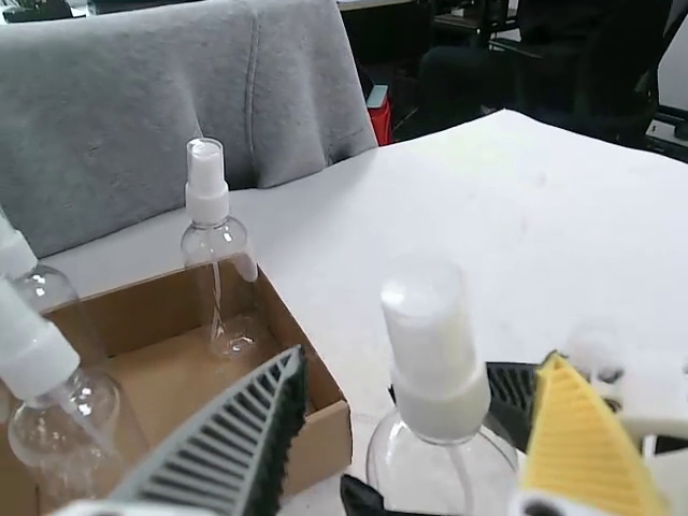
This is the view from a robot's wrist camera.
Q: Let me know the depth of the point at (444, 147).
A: about 53.6 cm
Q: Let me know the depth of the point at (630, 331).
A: about 31.0 cm
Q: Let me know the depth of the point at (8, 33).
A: about 34.9 cm
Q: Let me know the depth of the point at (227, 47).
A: about 42.1 cm
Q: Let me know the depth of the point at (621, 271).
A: about 35.9 cm
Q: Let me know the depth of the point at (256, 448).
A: about 8.8 cm
